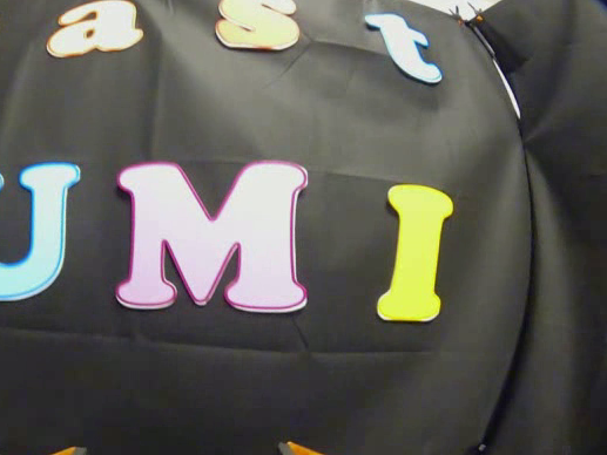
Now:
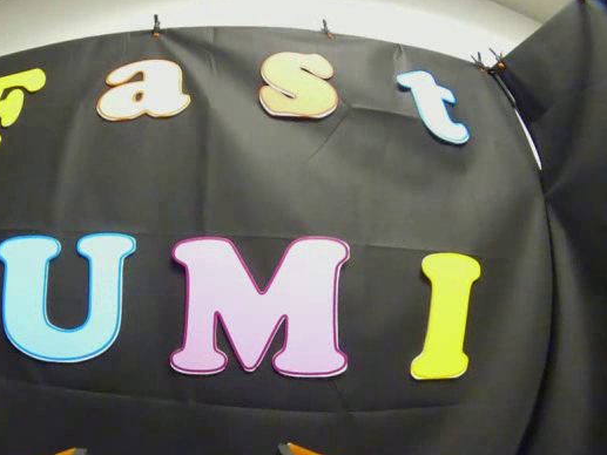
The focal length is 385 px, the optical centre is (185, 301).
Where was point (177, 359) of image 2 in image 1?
[124, 292]
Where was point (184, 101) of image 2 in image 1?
[137, 35]
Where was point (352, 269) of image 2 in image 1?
[311, 196]
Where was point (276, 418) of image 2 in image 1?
[231, 357]
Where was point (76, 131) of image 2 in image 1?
[25, 70]
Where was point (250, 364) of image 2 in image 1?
[201, 296]
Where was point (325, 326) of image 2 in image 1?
[282, 256]
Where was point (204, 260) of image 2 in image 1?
[151, 186]
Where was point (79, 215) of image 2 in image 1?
[23, 148]
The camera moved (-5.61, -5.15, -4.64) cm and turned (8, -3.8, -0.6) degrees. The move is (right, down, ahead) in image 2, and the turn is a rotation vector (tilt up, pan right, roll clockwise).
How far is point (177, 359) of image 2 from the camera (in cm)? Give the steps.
Match in image 1: (124, 292)
Lens distortion: too large to triangulate
Depth ≈ 79.0 cm
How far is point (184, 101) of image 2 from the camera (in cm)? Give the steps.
Match in image 1: (137, 35)
Lens distortion: too large to triangulate
Depth ≈ 83.3 cm
